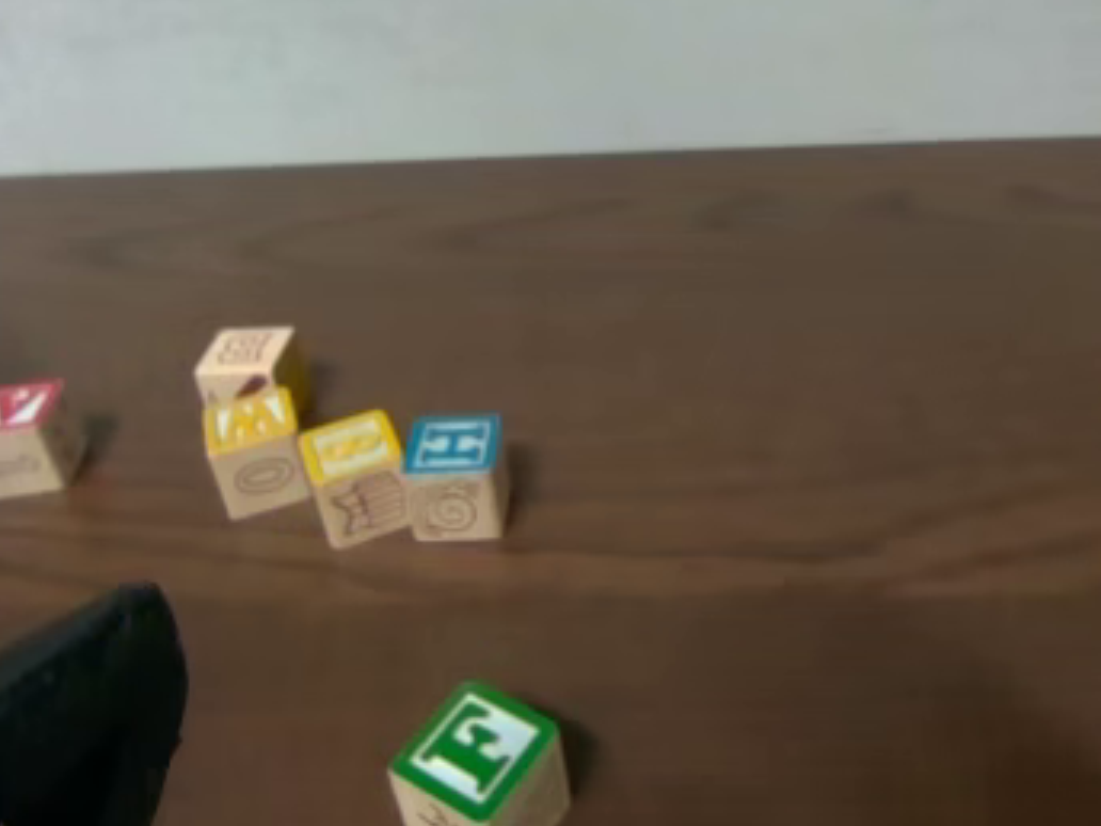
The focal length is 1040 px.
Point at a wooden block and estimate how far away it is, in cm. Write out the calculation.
Position in the image: (17, 433)
Edges: (11, 385), (28, 493)
Size in pixels = √((28 - 11)² + (493 - 385)²) = 109 px
True size ≈ 4.0 cm
Distance = focal length · true size / size in pixels = 1040 · 4.0 / 109 = 38.2 cm
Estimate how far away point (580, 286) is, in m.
0.483
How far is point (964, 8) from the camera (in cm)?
55.7
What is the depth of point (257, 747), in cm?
28.2
